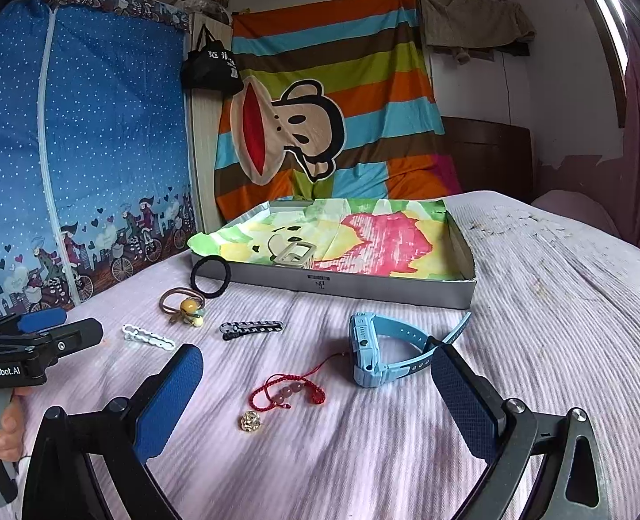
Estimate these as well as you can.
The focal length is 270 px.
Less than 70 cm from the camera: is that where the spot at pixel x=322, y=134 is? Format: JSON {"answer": false}
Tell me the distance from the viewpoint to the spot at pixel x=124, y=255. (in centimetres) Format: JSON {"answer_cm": 81.4}
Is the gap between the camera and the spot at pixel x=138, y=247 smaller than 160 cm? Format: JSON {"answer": true}
